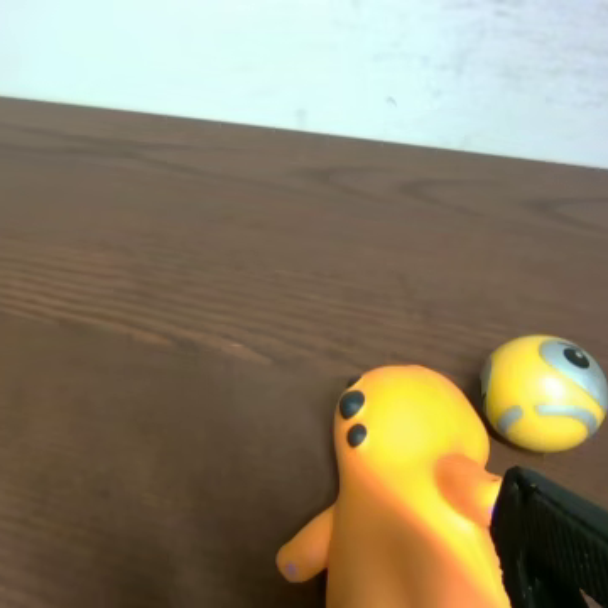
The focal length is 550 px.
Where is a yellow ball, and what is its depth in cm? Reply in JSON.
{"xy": [542, 379], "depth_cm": 25.4}
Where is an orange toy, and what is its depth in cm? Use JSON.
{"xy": [399, 539], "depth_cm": 18.8}
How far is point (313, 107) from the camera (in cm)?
57.7
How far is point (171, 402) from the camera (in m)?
0.30
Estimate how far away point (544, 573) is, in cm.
8.5
